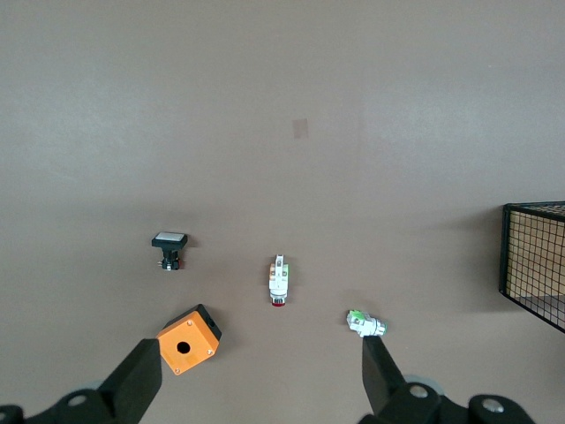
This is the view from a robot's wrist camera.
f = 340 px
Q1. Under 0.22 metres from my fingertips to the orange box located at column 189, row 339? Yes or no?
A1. No

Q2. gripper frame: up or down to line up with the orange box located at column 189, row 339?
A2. Down

